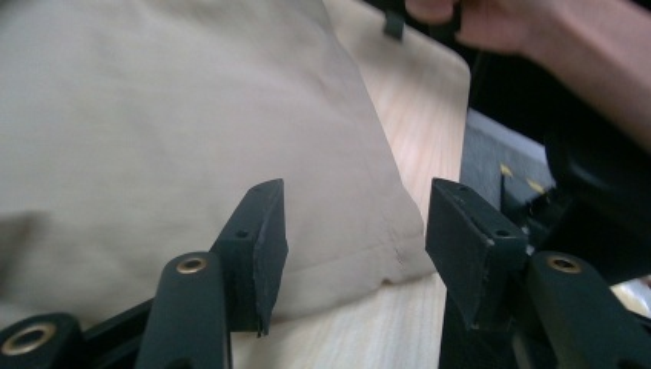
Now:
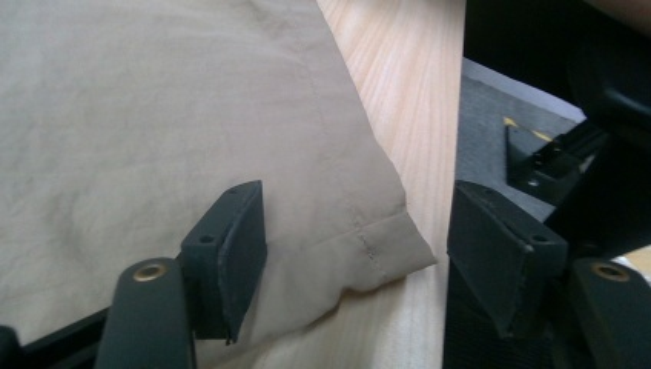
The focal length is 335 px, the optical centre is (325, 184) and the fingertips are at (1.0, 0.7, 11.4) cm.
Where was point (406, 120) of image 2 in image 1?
[423, 172]
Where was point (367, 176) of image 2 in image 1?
[399, 208]
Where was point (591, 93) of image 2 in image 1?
[560, 164]
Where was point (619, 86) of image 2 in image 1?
[579, 162]
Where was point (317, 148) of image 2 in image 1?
[365, 187]
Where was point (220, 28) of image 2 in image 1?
[297, 96]
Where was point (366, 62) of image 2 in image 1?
[394, 128]
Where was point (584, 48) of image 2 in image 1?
[557, 129]
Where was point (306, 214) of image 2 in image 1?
[359, 231]
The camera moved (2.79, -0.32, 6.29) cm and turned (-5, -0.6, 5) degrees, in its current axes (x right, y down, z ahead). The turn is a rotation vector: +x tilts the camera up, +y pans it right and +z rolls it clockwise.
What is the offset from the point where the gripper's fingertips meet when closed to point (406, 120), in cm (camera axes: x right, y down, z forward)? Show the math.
Match in image 1: (423, 172)
Lens distortion: small
Without the rotation = (423, 172) rotated by (5, 0.6, -5) degrees = (425, 134)
Disparity in x = 425 − 406 = 19 px
Pixels from centre = 425 − 325 = 100 px
Depth = (focal length × move right − pixels from centre × move ahead) ÷ disparity = (335 × 2.79 − 100 × 6.29) ÷ 19 = (934.65 − 629) ÷ 19 = 305.65 ÷ 19 = 16.1 cm
Right of the camera = (x − centre x) × depth ÷ focal length = (406 − 325) × 16.1 ÷ 335 = 3.9 cm
Down from the camera = (y − centre y) × depth ÷ focal length = (120 − 184) × 16.1 ÷ 335 = -3.1 cm
From the fingertips = (right, down, depth) − fingertips = (3.9, -3.1, 16.1) − (1.0, 0.7, 11.4) = (2.9, -3.8, 4.7) cm
Between the fingers? no
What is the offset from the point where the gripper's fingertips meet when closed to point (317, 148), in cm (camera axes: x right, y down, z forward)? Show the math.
Match in image 1: (365, 187)
Lens distortion: small
Without the rotation = (365, 187) rotated by (5, 0.6, -5) degrees = (368, 154)
Disparity in x = 368 − 317 = 51 px
Pixels from centre = 368 − 325 = 43 px
Depth = (focal length × move right − pixels from centre × move ahead) ÷ disparity = (335 × 2.79 − 43 × 6.29) ÷ 51 = (934.65 − 270.47) ÷ 51 = 664.18 ÷ 51 = 13.0 cm
Right of the camera = (x − centre x) × depth ÷ focal length = (317 − 325) × 13.0 ÷ 335 = -0.3 cm
Down from the camera = (y − centre y) × depth ÷ focal length = (148 − 184) × 13.0 ÷ 335 = -1.4 cm
From the fingertips = (right, down, depth) − fingertips = (-0.3, -1.4, 13.0) − (1.0, 0.7, 11.4) = (-1.3, -2.1, 1.6) cm
Between the fingers? no
